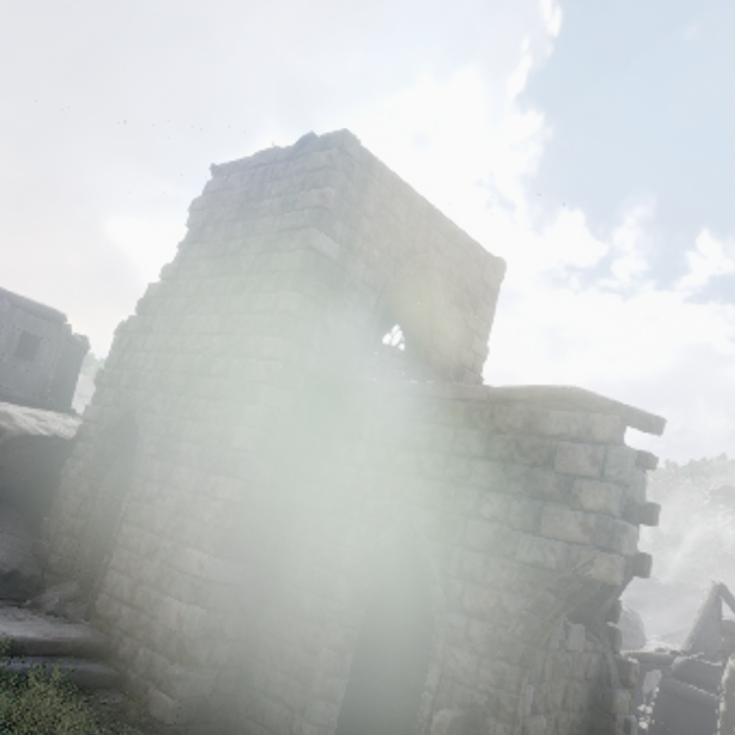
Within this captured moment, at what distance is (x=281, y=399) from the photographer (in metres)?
12.1

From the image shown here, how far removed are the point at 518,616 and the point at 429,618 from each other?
498 centimetres

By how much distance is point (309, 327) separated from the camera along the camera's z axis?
494 inches

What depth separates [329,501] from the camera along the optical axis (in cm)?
1168

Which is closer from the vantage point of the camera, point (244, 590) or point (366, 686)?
point (244, 590)

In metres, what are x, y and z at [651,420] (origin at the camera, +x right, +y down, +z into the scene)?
(3.56, 0.66, 8.48)

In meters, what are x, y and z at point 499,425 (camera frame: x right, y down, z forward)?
(1.93, 0.82, 9.96)

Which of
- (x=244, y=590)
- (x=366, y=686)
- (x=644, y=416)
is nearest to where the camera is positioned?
(x=644, y=416)

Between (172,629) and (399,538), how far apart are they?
3.97 m

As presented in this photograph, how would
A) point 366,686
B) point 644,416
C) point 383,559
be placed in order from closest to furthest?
point 644,416 → point 383,559 → point 366,686

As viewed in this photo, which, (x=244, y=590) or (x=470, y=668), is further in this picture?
(x=244, y=590)

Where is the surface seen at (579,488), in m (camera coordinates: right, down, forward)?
(2.73, 1.53, 8.78)

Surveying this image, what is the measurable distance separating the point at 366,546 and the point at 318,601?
1202mm

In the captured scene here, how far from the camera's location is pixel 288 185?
44.7 ft

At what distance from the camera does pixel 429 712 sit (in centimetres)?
916

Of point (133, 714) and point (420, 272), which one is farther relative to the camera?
point (420, 272)

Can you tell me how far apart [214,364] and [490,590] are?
6706mm

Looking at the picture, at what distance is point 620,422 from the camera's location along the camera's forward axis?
8746mm

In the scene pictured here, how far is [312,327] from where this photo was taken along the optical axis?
1260 centimetres

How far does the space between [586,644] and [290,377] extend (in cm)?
641

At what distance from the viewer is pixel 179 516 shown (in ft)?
40.5

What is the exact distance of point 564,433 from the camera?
920cm

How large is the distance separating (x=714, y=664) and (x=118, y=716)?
78.1 ft
